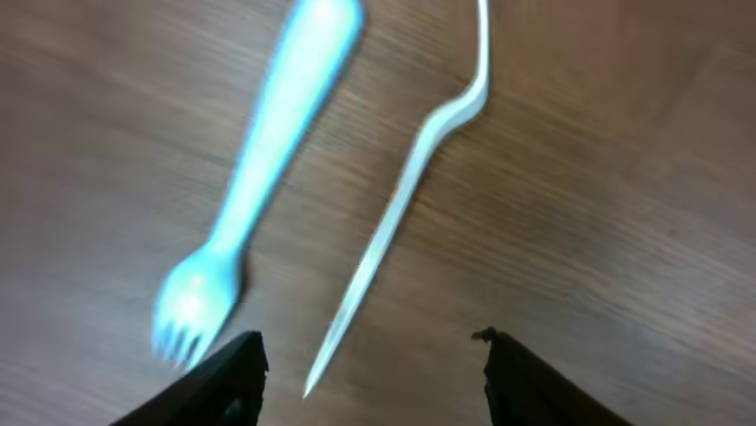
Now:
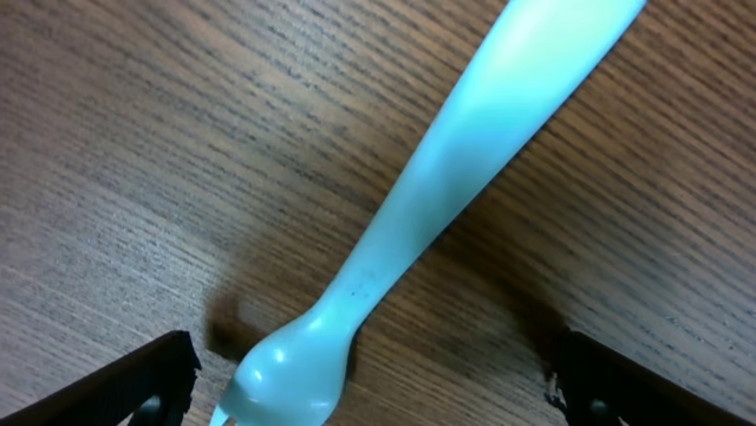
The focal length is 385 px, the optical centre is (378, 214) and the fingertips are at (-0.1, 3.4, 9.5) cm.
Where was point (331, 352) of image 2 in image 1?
[228, 264]
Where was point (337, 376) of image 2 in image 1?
[231, 283]
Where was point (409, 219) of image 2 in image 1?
[258, 171]
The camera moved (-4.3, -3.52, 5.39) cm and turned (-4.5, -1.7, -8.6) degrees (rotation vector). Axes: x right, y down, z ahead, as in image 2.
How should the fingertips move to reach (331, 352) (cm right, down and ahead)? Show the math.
Match in image 1: (228, 264)
Lens distortion: small
Corrected for the turn = (228, 264) rotated by (4.5, 1.7, 8.6) degrees = (238, 212)
Parallax in y = 212 − 352 = -140 px
Pixels from centre = 212 − 214 = -2 px
Depth = (focal length × move down − pixels from centre × move ahead) ÷ parallax = (385 × (-3.52) − (-2) × 5.39) ÷ (-140) = (-1355.2 − (-10.78)) ÷ (-140) = -1344.42 ÷ (-140) = 9.6 cm
Right of the camera = (x − centre x) × depth ÷ focal length = (331 − 378) × 9.6 ÷ 385 = -1.2 cm
Down from the camera = (y − centre y) × depth ÷ focal length = (352 − 214) × 9.6 ÷ 385 = 3.4 cm
Offset = (right, down, depth) − fingertips = (-1.2, 3.4, 9.6) − (-0.1, 3.4, 9.5) = (-1.1, 0.0, 0.1) cm
Would the fingertips close on that exact spot? yes
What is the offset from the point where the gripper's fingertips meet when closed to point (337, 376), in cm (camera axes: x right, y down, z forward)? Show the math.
Match in image 1: (231, 283)
Lens distortion: small
Corrected for the turn = (231, 283) rotated by (4.5, 1.7, 8.6) degrees = (239, 230)
Parallax in y = 230 − 376 = -146 px
Pixels from centre = 230 − 214 = 16 px
Depth = (focal length × move down − pixels from centre × move ahead) ÷ parallax = (385 × (-3.52) − 16 × 5.39) ÷ (-146) = (-1355.2 − 86.24) ÷ (-146) = -1441.44 ÷ (-146) = 9.9 cm
Right of the camera = (x − centre x) × depth ÷ focal length = (337 − 378) × 9.9 ÷ 385 = -1.1 cm
Down from the camera = (y − centre y) × depth ÷ focal length = (376 − 214) × 9.9 ÷ 385 = 4.2 cm
Offset = (right, down, depth) − fingertips = (-1.1, 4.2, 9.9) − (-0.1, 3.4, 9.5) = (-1.0, 0.8, 0.4) cm
Would the fingertips close on that exact spot? yes
